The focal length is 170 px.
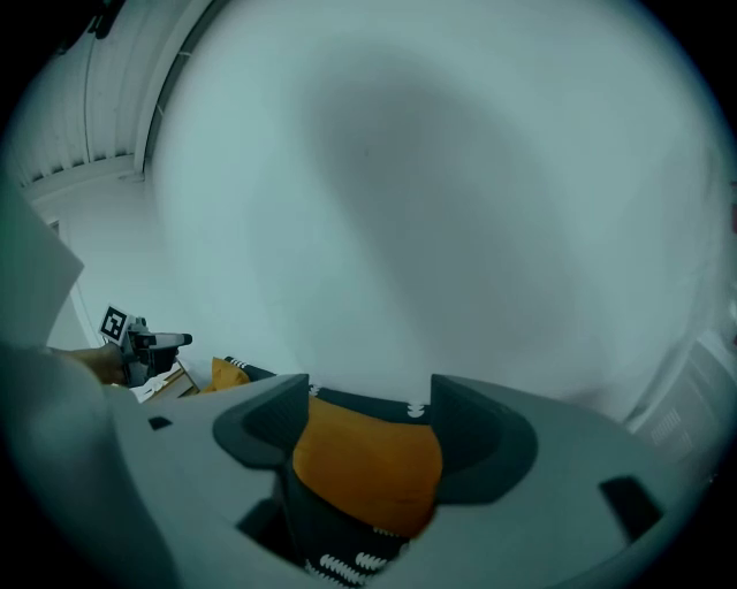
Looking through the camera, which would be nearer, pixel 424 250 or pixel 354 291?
pixel 424 250

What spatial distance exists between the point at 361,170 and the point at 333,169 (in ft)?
0.185

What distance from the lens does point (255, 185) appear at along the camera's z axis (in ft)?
1.173

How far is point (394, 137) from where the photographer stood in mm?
218

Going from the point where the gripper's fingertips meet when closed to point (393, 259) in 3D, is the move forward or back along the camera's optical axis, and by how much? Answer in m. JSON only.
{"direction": "forward", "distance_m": 0.198}

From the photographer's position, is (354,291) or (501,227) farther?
(354,291)

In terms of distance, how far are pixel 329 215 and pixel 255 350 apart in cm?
76.4

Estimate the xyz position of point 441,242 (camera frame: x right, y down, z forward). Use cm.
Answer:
(11.6, -8.1, 26.1)

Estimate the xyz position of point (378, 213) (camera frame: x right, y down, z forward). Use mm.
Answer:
(16, -136, 281)

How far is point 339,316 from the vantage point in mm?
412

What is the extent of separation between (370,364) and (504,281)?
0.361 meters

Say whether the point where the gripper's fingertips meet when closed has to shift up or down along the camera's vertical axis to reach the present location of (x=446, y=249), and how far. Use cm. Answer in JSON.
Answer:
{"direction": "up", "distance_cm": 12.4}

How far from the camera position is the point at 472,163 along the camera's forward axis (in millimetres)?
195

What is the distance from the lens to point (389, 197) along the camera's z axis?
263 mm

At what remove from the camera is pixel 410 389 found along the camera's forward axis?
16.74 inches

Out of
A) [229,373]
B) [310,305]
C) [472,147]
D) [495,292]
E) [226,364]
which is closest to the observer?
[472,147]

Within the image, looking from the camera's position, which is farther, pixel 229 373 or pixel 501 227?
pixel 229 373

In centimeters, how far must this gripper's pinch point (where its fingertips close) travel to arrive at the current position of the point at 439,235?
24.1

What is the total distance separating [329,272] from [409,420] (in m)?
0.438

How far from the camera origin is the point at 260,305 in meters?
0.543

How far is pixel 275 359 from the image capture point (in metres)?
0.670

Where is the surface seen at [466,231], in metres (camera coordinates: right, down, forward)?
(0.150, -0.094, 0.239)

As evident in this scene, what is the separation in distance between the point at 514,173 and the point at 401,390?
0.529m

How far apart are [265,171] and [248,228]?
17.3cm

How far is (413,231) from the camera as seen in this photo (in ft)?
0.891

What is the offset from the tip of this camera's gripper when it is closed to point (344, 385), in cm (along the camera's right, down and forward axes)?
(-7.3, 25.7, 43.0)

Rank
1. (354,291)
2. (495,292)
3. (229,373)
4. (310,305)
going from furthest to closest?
1. (229,373)
2. (310,305)
3. (354,291)
4. (495,292)
